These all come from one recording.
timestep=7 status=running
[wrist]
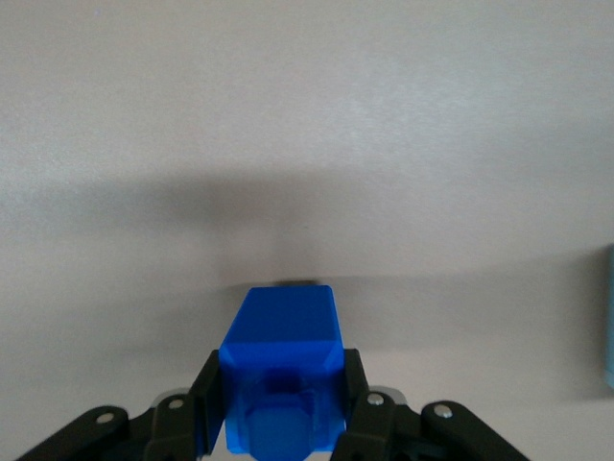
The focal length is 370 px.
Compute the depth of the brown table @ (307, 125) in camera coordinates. ~203 millimeters.
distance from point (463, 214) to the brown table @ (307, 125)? ~103 millimeters.
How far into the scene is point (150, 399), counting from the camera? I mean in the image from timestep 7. ~231 millimeters.
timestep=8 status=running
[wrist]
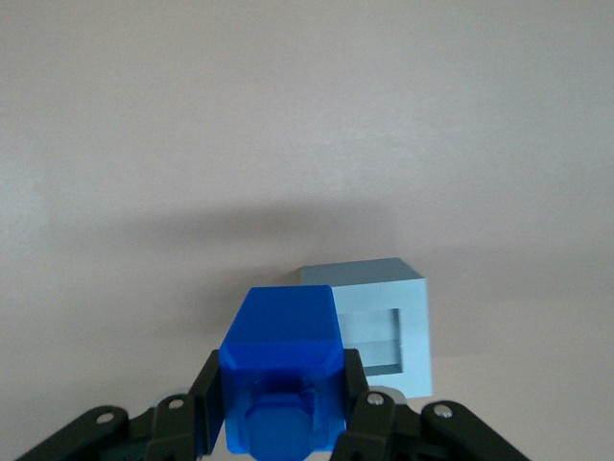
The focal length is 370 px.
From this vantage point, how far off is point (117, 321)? ~347 millimeters.
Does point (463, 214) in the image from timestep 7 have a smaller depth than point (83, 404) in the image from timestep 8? Yes.
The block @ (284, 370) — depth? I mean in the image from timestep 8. ~134 millimeters.
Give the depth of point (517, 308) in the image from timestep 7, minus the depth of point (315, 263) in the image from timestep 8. -119 millimeters.
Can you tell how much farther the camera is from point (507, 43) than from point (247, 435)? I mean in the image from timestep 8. ~196 millimeters.
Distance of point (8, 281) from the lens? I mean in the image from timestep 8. ~342 millimeters.
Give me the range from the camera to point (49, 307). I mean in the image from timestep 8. ~345 millimeters.
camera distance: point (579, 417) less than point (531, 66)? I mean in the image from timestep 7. No.
